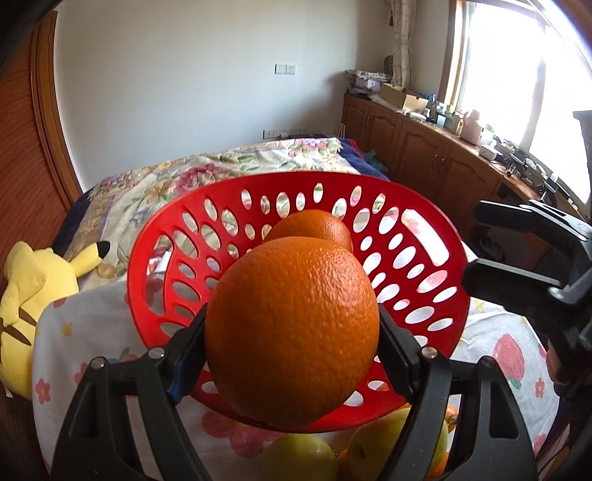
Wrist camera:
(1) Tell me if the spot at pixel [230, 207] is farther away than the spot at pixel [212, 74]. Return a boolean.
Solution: False
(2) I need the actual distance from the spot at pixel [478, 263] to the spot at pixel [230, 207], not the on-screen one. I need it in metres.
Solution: 0.211 m
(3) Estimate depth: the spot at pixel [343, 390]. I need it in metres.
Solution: 0.066 m
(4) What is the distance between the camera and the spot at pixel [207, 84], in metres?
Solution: 1.330 m
